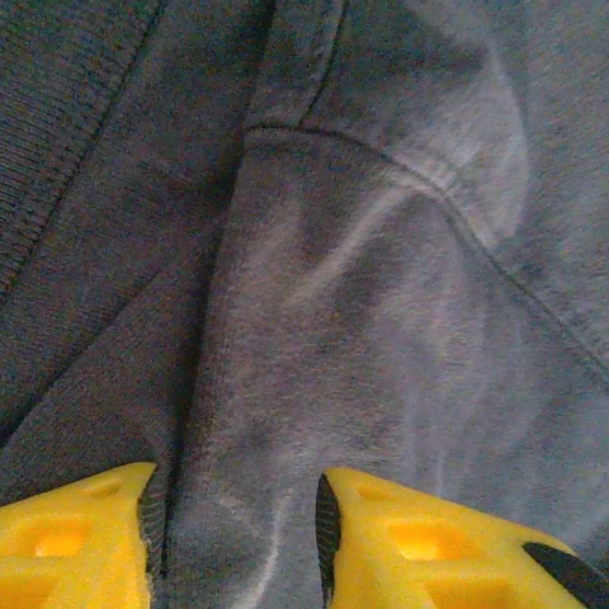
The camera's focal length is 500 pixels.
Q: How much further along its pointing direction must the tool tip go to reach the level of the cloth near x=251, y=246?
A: Something like 1.9 centimeters.
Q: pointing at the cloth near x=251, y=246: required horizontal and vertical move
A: 0.2 centimeters right and 4.1 centimeters up.
